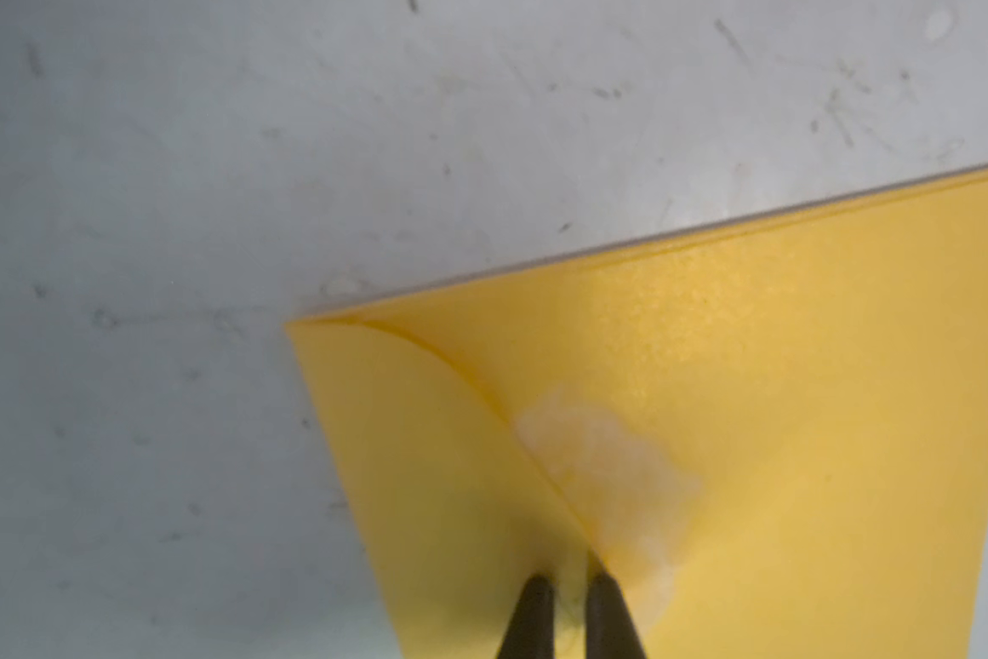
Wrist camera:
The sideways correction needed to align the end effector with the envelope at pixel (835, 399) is 42 millimeters to the right.
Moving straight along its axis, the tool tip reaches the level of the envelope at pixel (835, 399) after 13 millimeters.
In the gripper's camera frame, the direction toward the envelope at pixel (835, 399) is up.
